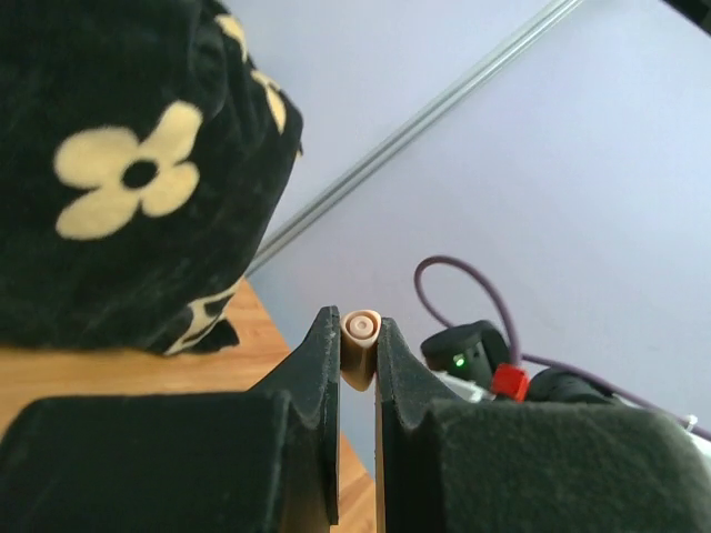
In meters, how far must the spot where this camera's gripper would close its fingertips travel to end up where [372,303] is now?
0.704

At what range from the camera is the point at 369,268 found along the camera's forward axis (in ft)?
2.832

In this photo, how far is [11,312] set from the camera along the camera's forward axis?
11.37 inches

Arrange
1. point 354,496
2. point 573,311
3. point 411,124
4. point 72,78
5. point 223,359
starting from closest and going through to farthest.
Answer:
1. point 72,78
2. point 223,359
3. point 354,496
4. point 573,311
5. point 411,124

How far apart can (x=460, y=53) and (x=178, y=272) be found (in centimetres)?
67.8

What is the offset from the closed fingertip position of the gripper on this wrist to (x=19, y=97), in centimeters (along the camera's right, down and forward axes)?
(-15.9, -9.9, 5.0)

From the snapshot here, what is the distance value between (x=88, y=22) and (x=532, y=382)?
0.415 metres

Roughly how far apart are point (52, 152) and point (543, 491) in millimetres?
272

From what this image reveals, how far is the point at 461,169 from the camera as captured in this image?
2.731 ft

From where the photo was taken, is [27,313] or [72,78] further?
[27,313]

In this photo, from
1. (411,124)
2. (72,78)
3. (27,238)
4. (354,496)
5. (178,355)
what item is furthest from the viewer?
(411,124)

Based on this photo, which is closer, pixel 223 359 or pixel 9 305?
pixel 9 305

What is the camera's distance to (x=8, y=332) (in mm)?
307

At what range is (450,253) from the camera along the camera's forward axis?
82.2 cm

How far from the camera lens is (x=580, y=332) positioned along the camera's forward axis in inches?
29.27

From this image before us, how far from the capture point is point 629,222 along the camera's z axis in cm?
73.9

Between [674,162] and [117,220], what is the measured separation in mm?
837

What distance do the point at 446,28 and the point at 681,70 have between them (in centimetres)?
41.3

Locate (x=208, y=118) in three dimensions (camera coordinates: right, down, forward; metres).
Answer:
(-0.110, -0.109, 0.308)

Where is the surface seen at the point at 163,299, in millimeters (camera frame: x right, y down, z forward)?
(-181, 26, 394)

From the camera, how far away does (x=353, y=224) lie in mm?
883

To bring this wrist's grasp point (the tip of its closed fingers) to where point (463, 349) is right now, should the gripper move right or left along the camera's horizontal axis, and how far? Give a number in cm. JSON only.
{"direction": "right", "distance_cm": 8.2}

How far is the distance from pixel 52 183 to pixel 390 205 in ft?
2.214

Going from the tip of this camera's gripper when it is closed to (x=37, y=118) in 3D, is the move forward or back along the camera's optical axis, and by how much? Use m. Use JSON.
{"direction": "forward", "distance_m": 0.061}

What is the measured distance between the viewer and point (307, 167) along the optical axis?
2.776 ft

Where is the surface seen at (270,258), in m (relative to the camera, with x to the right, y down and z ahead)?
(-0.194, -0.026, 0.920)

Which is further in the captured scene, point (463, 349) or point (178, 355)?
point (178, 355)
